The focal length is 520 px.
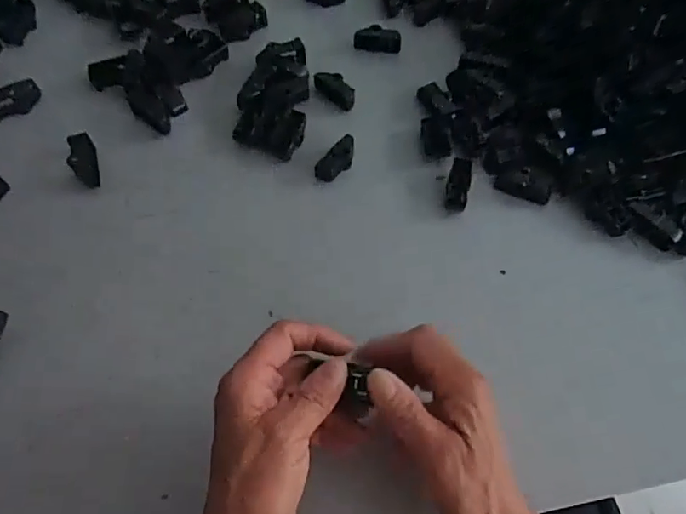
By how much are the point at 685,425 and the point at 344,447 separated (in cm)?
23.3

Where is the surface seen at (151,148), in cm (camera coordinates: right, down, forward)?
(-17.3, -9.8, 46.9)

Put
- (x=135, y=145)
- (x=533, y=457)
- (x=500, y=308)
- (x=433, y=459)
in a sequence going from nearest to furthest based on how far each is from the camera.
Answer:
(x=433, y=459)
(x=533, y=457)
(x=500, y=308)
(x=135, y=145)

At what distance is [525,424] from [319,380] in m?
0.187

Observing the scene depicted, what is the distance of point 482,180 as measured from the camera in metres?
0.448

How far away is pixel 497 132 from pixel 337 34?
0.205 metres

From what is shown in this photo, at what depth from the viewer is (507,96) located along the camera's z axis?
470mm

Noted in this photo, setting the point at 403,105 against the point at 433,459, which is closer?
the point at 433,459

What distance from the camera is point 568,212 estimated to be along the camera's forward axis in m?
0.427

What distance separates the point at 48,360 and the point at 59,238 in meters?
0.101

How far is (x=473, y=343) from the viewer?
0.420 m

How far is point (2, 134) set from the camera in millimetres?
483

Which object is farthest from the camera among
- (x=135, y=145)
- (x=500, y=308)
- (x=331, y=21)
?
(x=331, y=21)

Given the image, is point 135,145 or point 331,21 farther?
point 331,21

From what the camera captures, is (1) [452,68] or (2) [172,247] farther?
(1) [452,68]

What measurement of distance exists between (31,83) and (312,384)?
0.421 meters

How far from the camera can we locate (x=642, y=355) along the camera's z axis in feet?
1.218

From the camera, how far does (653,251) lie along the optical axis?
40.7 cm

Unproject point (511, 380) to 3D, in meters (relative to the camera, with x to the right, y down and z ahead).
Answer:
(0.129, 0.095, 0.400)

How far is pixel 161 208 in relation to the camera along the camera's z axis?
436 millimetres

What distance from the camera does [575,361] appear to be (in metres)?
0.379

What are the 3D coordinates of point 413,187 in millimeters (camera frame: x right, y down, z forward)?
(61, -60, 453)

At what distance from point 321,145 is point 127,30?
0.250 metres
